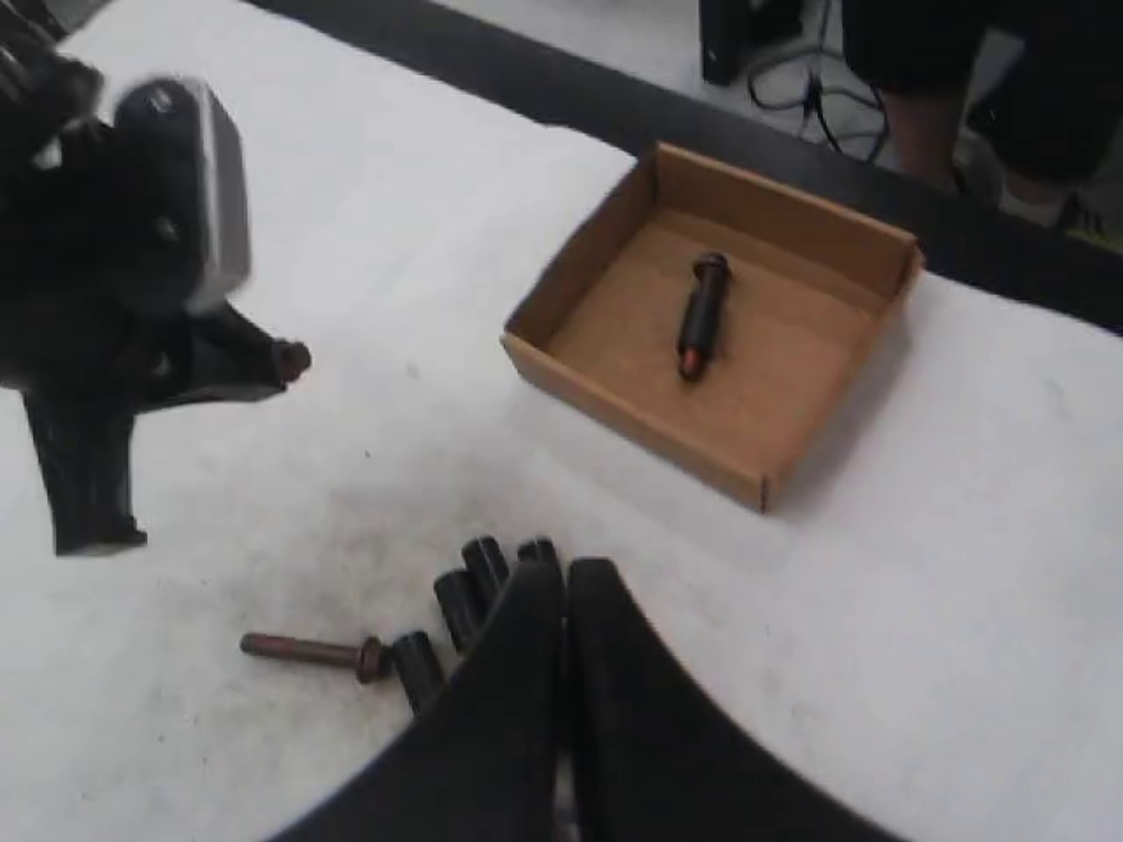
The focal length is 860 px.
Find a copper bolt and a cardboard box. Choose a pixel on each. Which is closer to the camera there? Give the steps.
Copper bolt: pixel (364, 658), depth ≈ 37.8 cm
Cardboard box: pixel (825, 272), depth ≈ 45.7 cm
Comparison: 37.8 < 45.7
Closer: copper bolt
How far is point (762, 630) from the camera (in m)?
0.368
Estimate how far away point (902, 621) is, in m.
0.361
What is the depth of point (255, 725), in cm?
38.1
